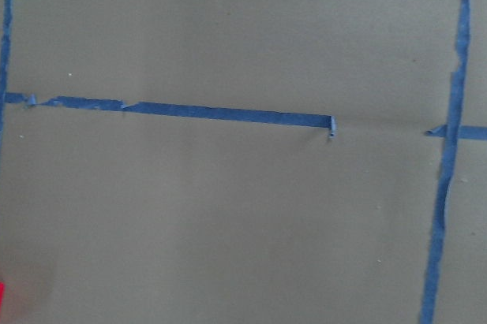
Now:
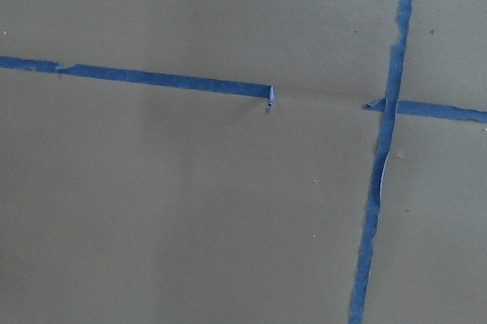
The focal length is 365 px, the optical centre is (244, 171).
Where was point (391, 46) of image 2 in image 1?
[451, 74]
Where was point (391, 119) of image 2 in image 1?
[454, 144]
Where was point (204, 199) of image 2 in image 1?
[268, 227]
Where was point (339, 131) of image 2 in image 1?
[402, 158]
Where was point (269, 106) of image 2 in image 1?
[331, 135]
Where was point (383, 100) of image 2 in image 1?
[445, 126]
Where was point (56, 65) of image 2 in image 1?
[120, 103]
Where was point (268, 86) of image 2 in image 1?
[329, 116]
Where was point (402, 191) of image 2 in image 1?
[467, 215]
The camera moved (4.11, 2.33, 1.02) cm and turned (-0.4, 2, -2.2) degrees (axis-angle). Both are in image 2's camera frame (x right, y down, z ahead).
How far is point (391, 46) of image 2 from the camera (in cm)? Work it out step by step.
In image 1: (451, 74)
Lens distortion: small
With the camera's turn undone = (451, 74) rotated by (0.4, -2, 2.2) degrees = (438, 81)
Shift in x = 438 - 391 = 47 px
Pixels from centre = 438 - 244 = 194 px
Depth = (focal length * move right - pixels from centre * move ahead) / shift = (365 * 4.11 - 194 * 1.02) / 47 = (1500.15 - 197.88) / 47 = 1302.27 / 47 = 27.7 cm
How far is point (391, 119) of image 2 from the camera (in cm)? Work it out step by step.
In image 1: (454, 144)
Lens distortion: small
With the camera's turn undone = (454, 144) rotated by (0.4, -2, 2.2) degrees = (438, 150)
Shift in x = 438 - 391 = 47 px
Pixels from centre = 438 - 244 = 194 px
Depth = (focal length * move right - pixels from centre * move ahead) / shift = (365 * 4.11 - 194 * 1.02) / 47 = (1500.15 - 197.88) / 47 = 1302.27 / 47 = 27.7 cm
